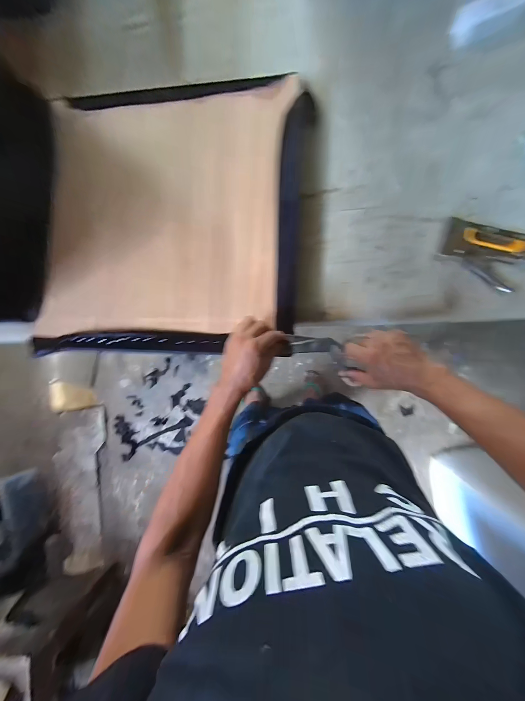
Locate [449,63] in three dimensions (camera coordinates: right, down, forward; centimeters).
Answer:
(38.3, -58.7, 49.5)

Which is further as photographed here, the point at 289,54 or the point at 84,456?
the point at 84,456

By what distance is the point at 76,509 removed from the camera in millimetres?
1401

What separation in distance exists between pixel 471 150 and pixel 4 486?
221.5 cm

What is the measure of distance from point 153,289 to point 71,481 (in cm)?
152.5

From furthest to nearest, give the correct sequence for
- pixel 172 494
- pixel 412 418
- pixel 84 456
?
pixel 84 456, pixel 412 418, pixel 172 494

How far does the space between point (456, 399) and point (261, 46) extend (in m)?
0.834

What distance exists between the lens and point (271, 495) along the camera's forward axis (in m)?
0.284

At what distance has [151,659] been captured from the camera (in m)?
0.194

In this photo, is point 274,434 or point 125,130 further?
point 125,130

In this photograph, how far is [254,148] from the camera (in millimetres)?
474

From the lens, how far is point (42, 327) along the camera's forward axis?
1.687 ft

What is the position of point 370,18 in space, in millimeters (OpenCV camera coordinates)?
(235, -721, 525)

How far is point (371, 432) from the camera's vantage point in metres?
0.384

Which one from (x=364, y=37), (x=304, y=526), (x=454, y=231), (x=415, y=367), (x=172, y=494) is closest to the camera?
(x=304, y=526)

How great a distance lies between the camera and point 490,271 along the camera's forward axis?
47.3 centimetres

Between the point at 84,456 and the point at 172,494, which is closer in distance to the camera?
the point at 172,494

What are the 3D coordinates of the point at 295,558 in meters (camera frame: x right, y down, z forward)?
(0.028, 0.173, 0.202)

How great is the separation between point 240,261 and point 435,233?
388 millimetres

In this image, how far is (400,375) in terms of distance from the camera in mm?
376

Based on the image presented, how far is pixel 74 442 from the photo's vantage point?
4.497ft

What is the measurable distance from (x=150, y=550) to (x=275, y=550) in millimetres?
171

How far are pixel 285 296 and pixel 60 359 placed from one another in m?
1.584
